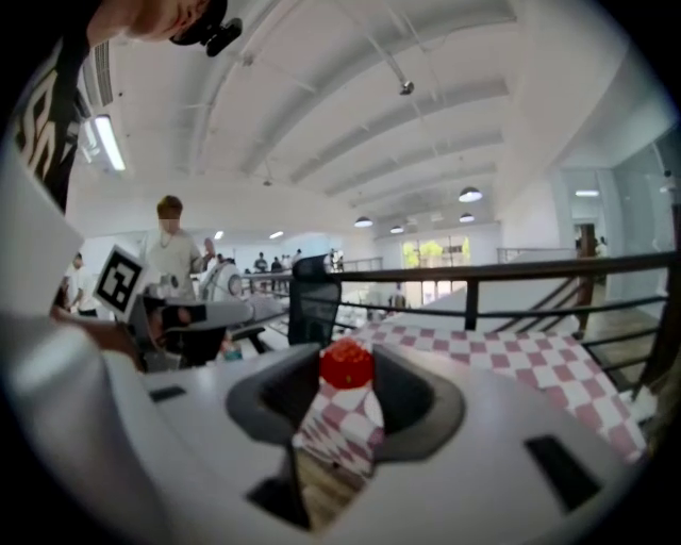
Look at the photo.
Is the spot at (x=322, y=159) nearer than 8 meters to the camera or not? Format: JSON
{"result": true}
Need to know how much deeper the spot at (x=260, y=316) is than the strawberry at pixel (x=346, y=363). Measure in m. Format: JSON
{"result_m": 1.03}
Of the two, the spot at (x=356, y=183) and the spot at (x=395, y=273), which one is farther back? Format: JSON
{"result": "spot at (x=356, y=183)"}
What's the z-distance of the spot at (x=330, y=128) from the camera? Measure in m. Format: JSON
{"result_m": 2.59}
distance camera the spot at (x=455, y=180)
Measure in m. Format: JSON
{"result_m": 3.81}
